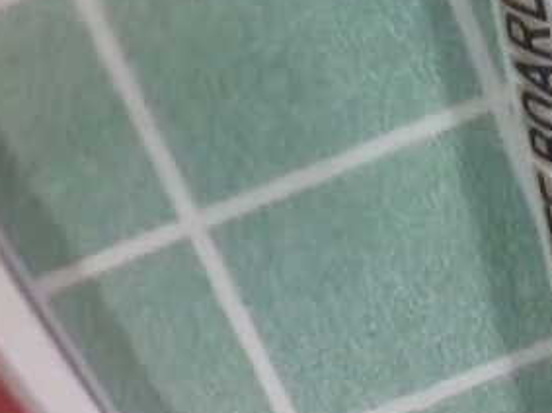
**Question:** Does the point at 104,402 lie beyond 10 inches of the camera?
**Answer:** No.

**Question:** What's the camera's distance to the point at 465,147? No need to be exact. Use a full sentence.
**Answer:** The point at 465,147 appears at a camera distance of 6 inches.

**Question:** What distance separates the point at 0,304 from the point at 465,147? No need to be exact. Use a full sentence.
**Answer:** The distance separating the point at 0,304 and the point at 465,147 is roughly 3 inches.

